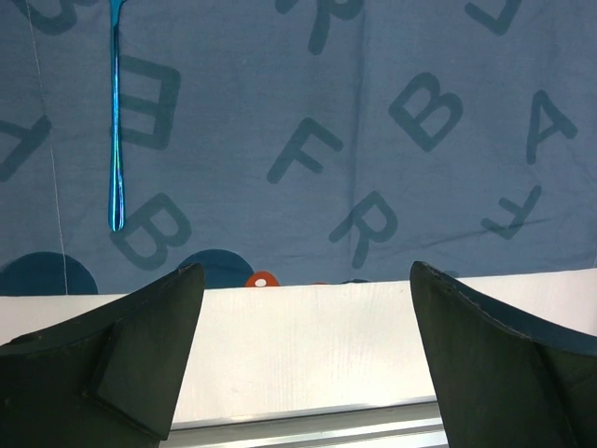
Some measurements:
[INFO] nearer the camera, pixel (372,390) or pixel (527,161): pixel (527,161)
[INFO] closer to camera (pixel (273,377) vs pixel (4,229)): pixel (4,229)
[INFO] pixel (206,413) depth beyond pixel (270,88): 0.081 m
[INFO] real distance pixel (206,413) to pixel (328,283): 0.173 m
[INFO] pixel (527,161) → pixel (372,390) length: 0.263 m
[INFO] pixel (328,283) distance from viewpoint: 0.320 m
